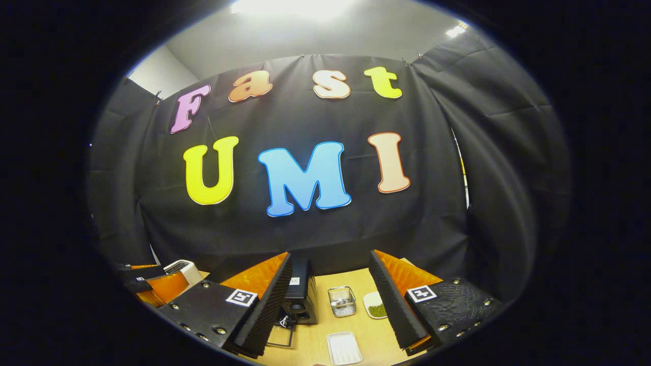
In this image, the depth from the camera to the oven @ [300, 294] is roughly 31.1cm.
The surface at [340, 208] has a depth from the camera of 63.0cm.
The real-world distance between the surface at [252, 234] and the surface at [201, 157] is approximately 46.0cm.
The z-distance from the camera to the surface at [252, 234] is 59.9cm.
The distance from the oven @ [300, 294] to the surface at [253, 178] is 50.2cm.
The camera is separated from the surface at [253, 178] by 60.3cm.
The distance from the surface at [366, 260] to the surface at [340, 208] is 29.7cm.
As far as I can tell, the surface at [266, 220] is 60.7cm from the camera.
